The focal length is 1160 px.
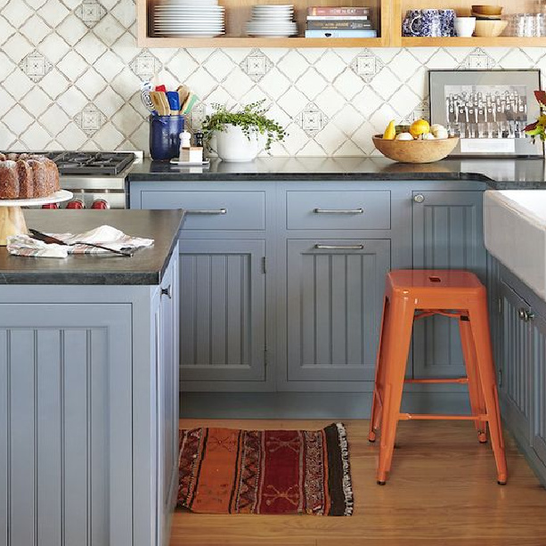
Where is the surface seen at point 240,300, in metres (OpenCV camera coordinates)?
(-0.13, 0.11, 4.56)

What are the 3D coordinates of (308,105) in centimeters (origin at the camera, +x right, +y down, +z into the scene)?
(16, -75, 515)

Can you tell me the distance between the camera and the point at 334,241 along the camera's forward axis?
14.8ft

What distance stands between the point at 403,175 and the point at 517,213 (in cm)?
97

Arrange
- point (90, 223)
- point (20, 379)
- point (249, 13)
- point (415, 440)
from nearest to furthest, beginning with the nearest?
1. point (20, 379)
2. point (90, 223)
3. point (415, 440)
4. point (249, 13)

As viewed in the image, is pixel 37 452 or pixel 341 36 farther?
pixel 341 36

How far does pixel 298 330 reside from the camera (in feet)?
15.0

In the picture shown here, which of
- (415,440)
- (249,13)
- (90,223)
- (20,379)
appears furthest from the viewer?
(249,13)

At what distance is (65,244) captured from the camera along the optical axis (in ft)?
8.74

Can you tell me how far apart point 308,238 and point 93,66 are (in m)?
1.38

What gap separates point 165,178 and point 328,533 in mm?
1627

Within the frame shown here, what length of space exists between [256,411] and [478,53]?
1880 millimetres

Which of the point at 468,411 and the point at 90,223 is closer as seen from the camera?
the point at 90,223

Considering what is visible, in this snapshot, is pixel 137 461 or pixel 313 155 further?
pixel 313 155

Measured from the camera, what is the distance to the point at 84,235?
281 centimetres

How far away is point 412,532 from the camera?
3431mm

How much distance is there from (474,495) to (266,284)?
1.24 m

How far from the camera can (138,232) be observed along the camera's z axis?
304 cm

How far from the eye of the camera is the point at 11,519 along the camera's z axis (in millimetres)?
2512

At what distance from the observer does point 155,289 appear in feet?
8.31

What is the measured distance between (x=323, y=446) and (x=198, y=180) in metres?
1.12

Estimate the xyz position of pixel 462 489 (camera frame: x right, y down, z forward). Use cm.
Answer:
(61, 70, 378)

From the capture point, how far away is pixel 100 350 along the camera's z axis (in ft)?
8.09
